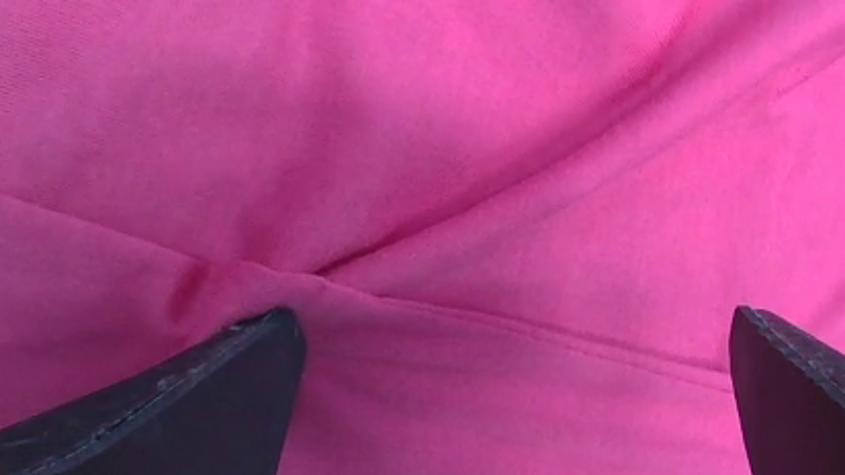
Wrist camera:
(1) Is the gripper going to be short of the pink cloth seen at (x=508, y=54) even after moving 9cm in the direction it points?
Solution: no
